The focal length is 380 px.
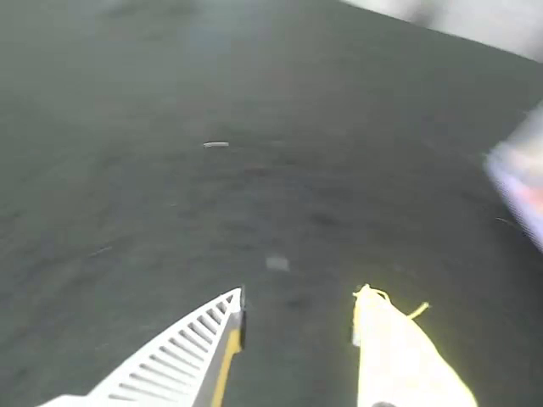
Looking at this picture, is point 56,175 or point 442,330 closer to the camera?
point 442,330

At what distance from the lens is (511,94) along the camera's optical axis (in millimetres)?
387

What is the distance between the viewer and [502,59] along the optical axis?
426 millimetres

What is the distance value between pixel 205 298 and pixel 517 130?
31.6 centimetres

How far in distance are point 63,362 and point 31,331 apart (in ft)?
0.12

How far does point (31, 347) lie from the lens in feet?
0.86

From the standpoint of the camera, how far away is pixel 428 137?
1.169 feet

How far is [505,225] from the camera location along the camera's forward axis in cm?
29.3

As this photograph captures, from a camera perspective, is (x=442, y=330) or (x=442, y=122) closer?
(x=442, y=330)

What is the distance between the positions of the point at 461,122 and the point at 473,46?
144 millimetres

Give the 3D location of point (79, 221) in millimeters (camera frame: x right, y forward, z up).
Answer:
(-162, 325, -14)

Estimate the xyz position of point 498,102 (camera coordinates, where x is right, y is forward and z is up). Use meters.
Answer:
(0.225, 0.380, 0.102)

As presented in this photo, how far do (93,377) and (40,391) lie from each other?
3.4 cm

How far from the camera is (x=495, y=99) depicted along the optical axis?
38.3 cm

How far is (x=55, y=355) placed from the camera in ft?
0.84

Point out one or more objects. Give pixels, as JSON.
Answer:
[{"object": "small white scrap", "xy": [216, 144]}]

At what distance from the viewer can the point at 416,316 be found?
0.26 m
